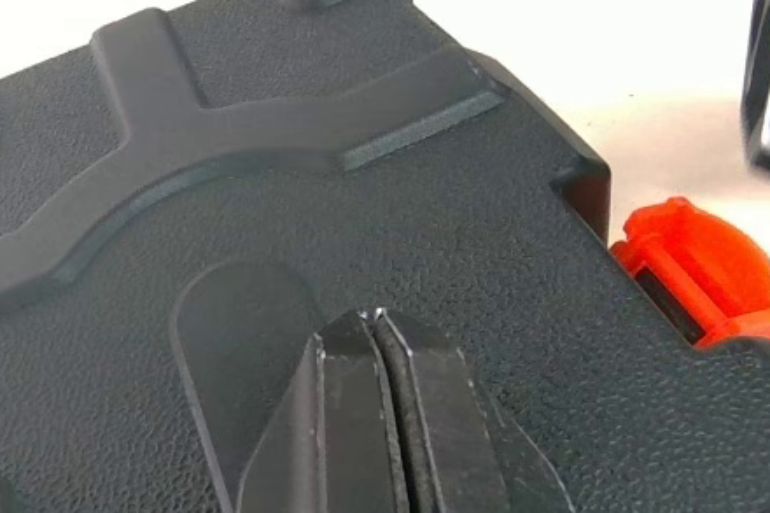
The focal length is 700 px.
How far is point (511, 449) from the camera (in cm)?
6.6
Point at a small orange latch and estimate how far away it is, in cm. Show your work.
Pixel: (702, 272)
Edges: (678, 299), (745, 235)
Span in pixels = sqrt((745 - 678)^2 + (299 - 235)^2) = 93 px
True span: about 1.4 cm
Distance = focal length * true span / span in pixels = 700 * 1.4 / 93 = 10.5 cm
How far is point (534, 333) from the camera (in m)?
0.11
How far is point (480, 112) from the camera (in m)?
0.14
